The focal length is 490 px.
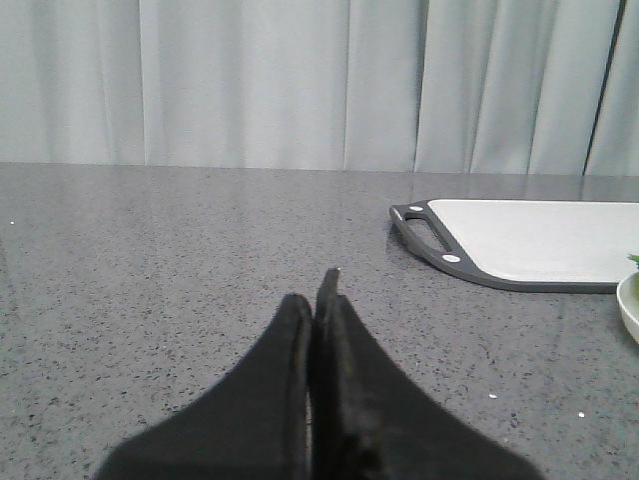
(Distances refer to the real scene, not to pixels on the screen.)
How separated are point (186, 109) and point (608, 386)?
25.79 inches

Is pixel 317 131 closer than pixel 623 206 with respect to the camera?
No

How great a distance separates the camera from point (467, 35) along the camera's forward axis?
28.79 inches

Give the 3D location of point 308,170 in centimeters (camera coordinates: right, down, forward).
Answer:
(-2.0, -7.6, 78.3)

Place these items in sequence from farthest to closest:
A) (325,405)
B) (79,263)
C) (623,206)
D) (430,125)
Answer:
1. (430,125)
2. (623,206)
3. (79,263)
4. (325,405)

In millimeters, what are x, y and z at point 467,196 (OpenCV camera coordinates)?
(197, -29, 658)

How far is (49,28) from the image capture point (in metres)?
0.708

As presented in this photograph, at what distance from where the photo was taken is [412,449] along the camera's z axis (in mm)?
60

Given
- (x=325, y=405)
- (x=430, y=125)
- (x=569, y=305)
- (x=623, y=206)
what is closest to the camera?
(x=325, y=405)

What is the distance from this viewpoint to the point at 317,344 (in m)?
0.113

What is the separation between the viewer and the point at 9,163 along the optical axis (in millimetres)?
769

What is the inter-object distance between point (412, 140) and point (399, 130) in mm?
27

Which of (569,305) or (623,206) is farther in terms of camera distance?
(623,206)

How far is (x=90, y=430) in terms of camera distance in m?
0.235

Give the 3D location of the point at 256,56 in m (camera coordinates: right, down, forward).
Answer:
(-0.096, -0.240, 0.732)

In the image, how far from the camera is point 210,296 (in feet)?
1.199

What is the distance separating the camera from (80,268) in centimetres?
40.7

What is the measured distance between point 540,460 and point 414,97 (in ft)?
2.013

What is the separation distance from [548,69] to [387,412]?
813mm

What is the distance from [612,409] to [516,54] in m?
0.619

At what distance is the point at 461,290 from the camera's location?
0.388 m

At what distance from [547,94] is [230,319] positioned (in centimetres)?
65.6

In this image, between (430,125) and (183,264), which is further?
(430,125)
